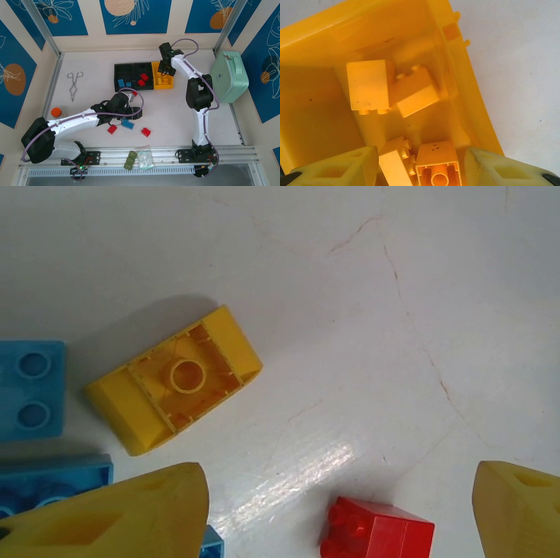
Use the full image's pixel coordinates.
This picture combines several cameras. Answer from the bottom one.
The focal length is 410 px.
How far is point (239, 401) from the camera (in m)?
0.185
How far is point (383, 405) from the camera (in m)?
0.226
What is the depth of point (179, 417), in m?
0.152
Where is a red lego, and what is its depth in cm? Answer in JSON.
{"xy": [376, 541], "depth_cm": 18.0}
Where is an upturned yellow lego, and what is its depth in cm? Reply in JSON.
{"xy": [172, 379], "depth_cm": 15.1}
